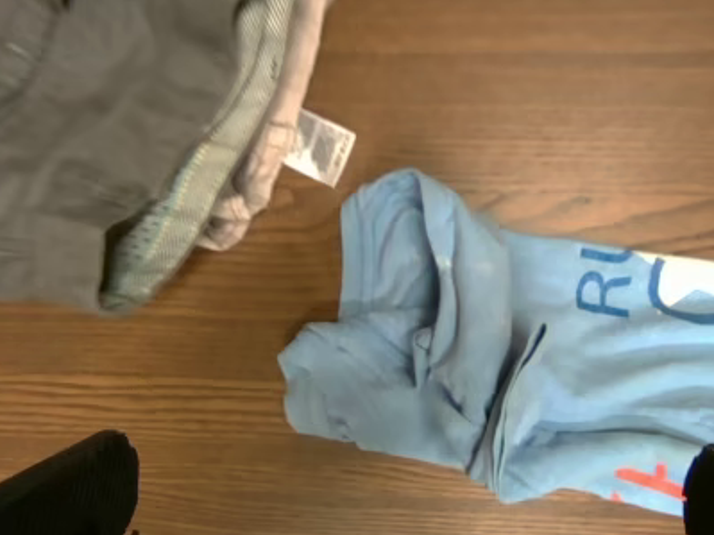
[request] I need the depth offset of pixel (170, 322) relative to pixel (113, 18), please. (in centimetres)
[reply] Pixel (170, 322) is farther from the camera than pixel (113, 18) by 6.7 centimetres.
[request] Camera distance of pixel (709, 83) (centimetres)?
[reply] The depth of pixel (709, 83) is 33.7 centimetres.
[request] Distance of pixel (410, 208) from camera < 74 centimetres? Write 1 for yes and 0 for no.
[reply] 1
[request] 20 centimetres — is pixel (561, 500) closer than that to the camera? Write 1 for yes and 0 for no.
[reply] 0
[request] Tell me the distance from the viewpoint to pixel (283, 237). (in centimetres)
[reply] The camera is separated from pixel (283, 237) by 37.6 centimetres.
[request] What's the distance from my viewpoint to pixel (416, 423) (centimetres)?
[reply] The camera is separated from pixel (416, 423) by 34.7 centimetres.
